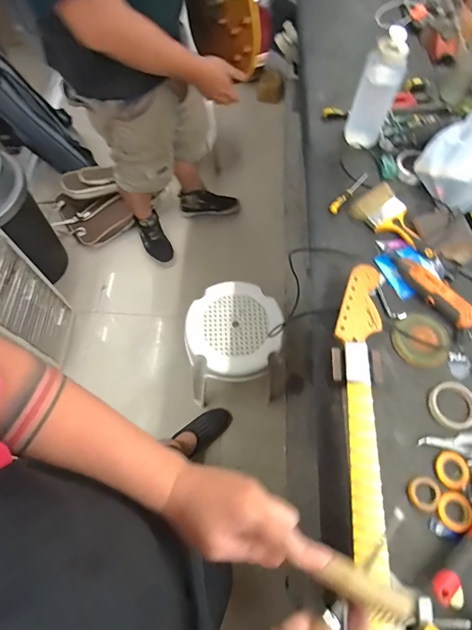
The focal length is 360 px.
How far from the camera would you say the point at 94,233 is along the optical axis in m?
1.755

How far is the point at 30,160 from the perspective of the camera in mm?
2006

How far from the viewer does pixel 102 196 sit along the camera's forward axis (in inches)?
70.39

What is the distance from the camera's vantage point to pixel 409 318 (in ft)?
2.623

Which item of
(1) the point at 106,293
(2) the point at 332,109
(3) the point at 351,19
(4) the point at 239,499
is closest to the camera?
(4) the point at 239,499

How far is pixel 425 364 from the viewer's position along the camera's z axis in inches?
29.82

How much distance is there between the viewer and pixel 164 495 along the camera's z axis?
1.283 ft

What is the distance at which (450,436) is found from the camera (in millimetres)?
686

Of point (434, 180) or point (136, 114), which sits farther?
point (136, 114)

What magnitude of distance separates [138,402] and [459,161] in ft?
3.990

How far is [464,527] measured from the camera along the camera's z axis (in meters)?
0.628

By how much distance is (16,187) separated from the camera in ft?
4.023

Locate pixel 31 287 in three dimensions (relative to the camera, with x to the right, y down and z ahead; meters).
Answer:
(-0.727, -0.097, 1.300)

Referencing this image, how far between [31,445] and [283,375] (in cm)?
117.8

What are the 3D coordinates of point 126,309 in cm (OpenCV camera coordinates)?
(-51.7, -2.6, 171.8)

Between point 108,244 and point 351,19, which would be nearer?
point 351,19

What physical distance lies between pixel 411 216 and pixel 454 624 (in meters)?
0.791

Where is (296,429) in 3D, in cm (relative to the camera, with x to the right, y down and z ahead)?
(24.2, 45.5, 144.6)

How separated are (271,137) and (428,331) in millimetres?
1941

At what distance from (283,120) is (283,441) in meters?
1.884

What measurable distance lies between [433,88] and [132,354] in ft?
4.418

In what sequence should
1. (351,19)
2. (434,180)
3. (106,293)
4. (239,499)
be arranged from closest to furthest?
(239,499)
(434,180)
(351,19)
(106,293)

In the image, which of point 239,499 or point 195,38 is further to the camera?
point 195,38
